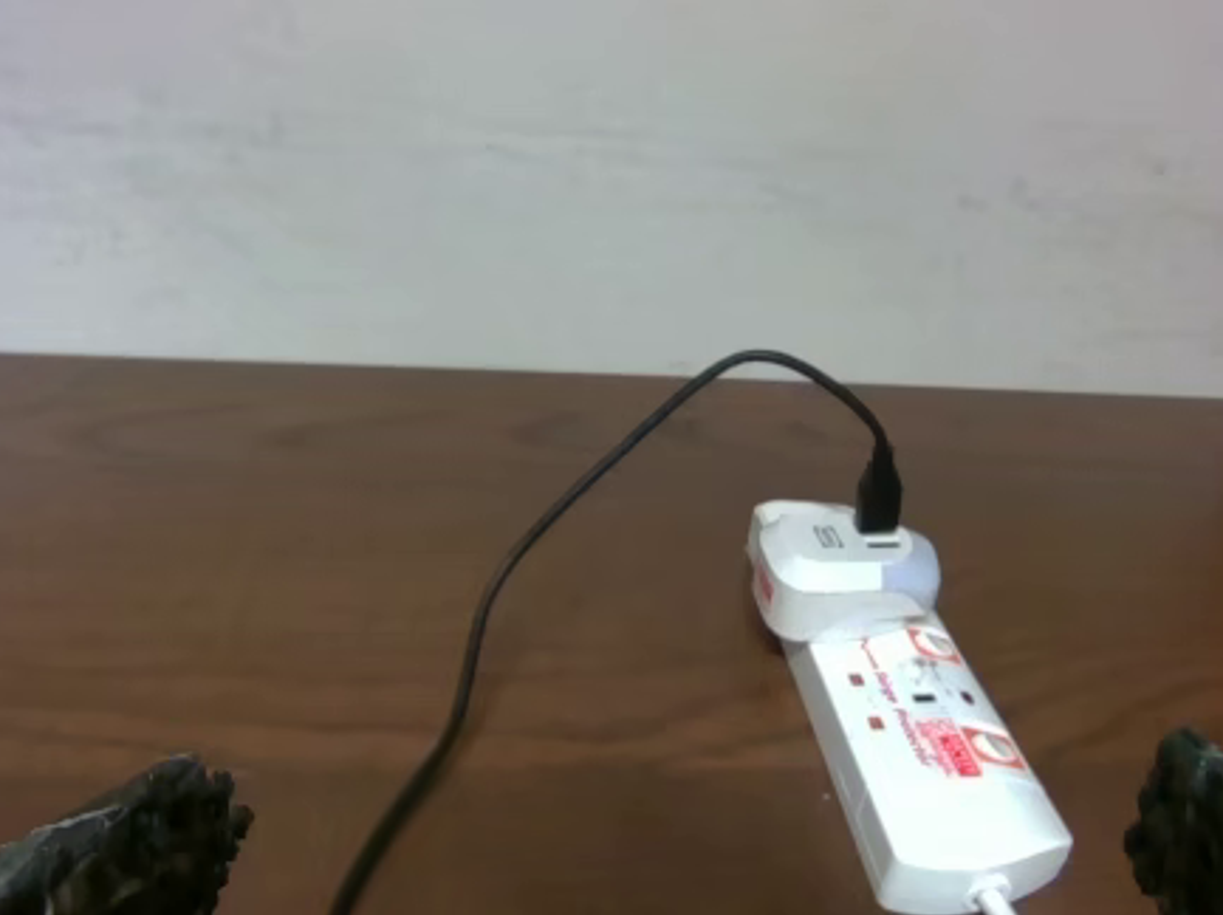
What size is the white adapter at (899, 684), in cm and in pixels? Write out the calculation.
Physical size: about 15.5 cm
Edges: (827, 505), (988, 903)
Apparent size = sqrt((988 - 827)^2 + (903 - 505)^2) = 429 px
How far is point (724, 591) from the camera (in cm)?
42.3
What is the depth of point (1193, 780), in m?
0.085
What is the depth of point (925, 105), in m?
0.563
